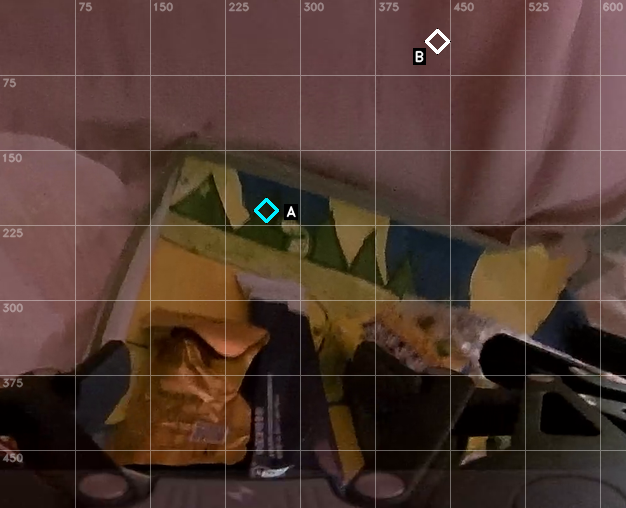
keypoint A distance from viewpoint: 0.326 m
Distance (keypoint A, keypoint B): 0.200 m
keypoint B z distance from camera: 0.352 m
